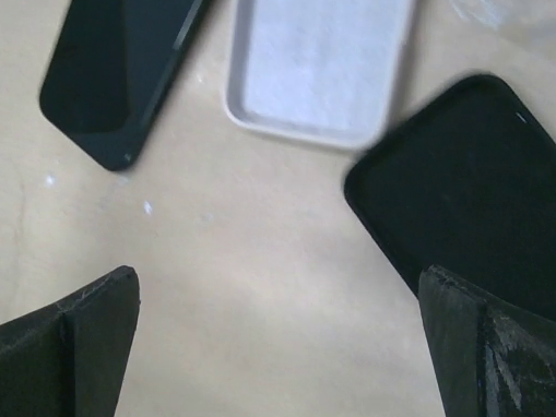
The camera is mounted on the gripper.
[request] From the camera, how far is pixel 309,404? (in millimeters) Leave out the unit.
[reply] 236
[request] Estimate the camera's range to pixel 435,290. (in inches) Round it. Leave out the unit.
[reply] 5
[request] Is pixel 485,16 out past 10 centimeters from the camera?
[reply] yes
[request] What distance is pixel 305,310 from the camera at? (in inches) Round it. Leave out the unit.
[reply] 9
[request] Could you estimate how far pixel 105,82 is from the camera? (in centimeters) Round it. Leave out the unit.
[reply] 24
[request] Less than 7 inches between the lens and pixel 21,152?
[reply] no
